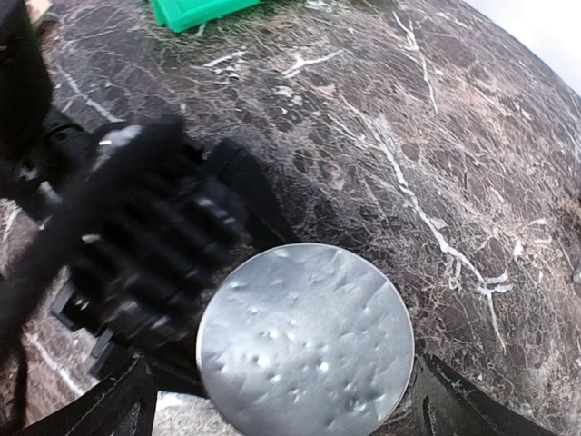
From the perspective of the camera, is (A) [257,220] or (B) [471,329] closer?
(A) [257,220]

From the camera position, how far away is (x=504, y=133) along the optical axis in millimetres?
233

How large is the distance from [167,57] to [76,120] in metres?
0.104

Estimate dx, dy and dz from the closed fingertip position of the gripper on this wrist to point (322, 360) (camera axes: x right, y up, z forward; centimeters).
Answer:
(1.4, 0.2, 0.9)

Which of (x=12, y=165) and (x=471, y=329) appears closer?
(x=12, y=165)

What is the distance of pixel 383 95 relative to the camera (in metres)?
0.241

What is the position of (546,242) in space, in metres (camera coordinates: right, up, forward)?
(0.219, -0.019, 0.192)

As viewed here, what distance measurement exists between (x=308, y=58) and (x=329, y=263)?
8.39 inches

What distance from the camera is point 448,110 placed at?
239 mm

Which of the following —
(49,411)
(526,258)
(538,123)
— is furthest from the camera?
(538,123)

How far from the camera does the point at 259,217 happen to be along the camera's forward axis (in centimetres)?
13.8

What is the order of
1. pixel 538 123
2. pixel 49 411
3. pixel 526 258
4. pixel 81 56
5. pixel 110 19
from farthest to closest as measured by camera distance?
1. pixel 110 19
2. pixel 81 56
3. pixel 538 123
4. pixel 526 258
5. pixel 49 411

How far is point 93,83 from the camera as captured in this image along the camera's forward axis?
9.75 inches

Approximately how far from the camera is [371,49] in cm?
26.7

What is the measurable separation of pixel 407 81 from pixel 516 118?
0.417ft

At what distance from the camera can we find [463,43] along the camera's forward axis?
28.7cm

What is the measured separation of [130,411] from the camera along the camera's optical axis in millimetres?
78

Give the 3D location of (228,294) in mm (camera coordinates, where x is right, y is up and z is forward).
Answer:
(-20, -29, 114)

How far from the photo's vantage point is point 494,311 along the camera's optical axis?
0.173 meters

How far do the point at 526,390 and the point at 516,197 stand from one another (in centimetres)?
15.1

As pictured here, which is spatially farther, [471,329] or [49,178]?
[471,329]

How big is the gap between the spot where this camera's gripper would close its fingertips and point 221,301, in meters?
0.037

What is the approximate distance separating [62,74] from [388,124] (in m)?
0.336

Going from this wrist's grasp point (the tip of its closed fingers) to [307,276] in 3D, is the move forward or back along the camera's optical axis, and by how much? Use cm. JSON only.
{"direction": "forward", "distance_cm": 2.3}

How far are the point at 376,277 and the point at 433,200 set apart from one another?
11.9 centimetres

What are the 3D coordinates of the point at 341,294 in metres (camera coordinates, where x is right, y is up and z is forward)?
(0.022, -0.028, 0.113)

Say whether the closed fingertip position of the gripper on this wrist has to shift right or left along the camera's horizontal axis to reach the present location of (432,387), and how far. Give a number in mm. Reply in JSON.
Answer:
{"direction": "right", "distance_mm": 47}
